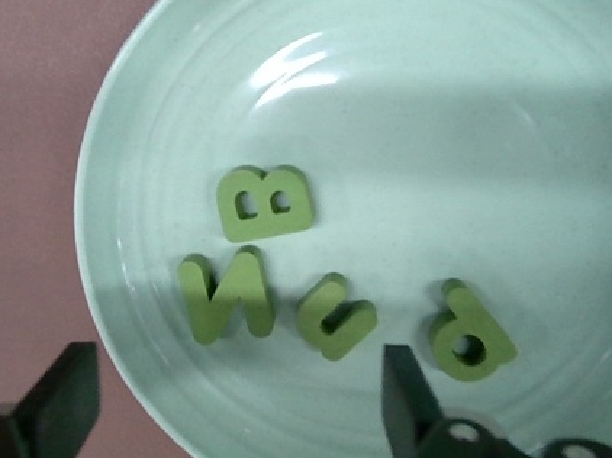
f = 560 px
Gripper needs to face the small green letter at x=261, y=206. What's the shift across and up/down in mm?
6 to the right, 47 up

On which side, left or right, of the fingers is the pale green plate at x=503, y=119?
right

Looking down the gripper's axis, how far ahead of the tips is the pale green plate at x=503, y=119 in mm? Just the number.
24

Robot self-check: advance 50 millimeters in gripper direction; still short of the small green letter at x=261, y=206?
No.

